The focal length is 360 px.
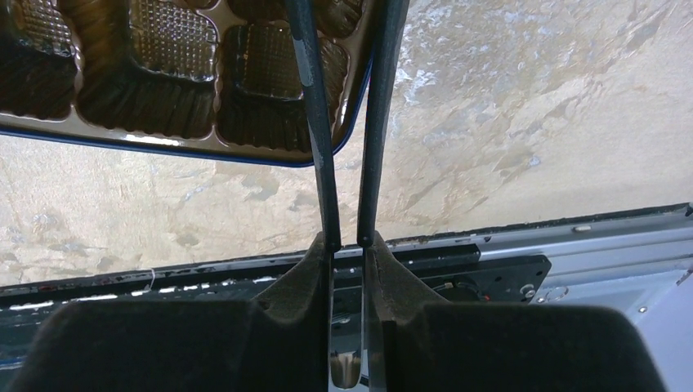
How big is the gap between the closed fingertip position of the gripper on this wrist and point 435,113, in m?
0.100

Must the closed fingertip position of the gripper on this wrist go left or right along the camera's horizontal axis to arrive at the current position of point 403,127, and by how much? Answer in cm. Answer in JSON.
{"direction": "right", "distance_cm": 3.1}

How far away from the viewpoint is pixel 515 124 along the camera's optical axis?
0.221 metres

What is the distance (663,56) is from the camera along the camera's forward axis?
21.0 cm

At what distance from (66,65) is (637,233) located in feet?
1.420

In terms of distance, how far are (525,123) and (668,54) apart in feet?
0.292

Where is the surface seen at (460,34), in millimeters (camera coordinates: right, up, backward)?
(54, 85, -179)

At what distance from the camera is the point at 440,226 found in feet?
0.889

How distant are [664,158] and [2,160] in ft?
1.399

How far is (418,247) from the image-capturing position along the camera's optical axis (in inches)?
11.22

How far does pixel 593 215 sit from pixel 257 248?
27.8cm

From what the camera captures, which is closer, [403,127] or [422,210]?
[403,127]

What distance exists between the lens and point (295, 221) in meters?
0.240

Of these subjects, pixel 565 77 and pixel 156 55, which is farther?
pixel 565 77

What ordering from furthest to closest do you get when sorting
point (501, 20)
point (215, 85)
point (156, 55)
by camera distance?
point (501, 20) > point (156, 55) > point (215, 85)

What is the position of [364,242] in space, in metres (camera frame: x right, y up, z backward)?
(0.004, -0.015, -0.128)

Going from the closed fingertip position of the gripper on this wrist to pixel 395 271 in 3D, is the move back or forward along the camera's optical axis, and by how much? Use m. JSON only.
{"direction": "back", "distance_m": 0.052}

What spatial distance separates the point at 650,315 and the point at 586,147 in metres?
0.329

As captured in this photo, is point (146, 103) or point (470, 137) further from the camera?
point (470, 137)

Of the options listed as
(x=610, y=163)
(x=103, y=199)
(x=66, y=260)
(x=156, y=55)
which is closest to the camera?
(x=156, y=55)

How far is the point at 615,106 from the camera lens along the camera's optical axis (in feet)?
0.747

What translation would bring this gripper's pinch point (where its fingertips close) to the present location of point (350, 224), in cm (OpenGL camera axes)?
(0.0, -0.1, -10.2)

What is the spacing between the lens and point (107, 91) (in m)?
0.127

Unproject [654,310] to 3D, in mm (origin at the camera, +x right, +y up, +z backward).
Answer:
(366, -132, -426)

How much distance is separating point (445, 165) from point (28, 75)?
209 millimetres

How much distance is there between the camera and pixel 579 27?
0.617ft

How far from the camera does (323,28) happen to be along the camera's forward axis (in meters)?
0.121
